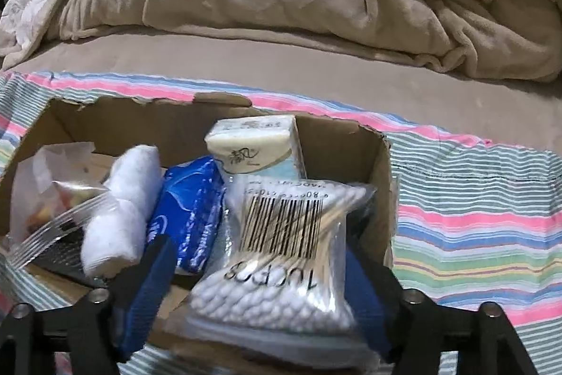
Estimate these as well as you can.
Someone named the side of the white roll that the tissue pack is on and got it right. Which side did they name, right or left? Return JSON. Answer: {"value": "right"}
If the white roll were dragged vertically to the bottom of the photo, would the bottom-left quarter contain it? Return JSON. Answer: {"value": "yes"}
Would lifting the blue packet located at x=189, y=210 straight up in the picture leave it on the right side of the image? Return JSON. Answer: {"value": "no"}
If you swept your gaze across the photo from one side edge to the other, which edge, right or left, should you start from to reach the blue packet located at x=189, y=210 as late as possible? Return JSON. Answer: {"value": "right"}
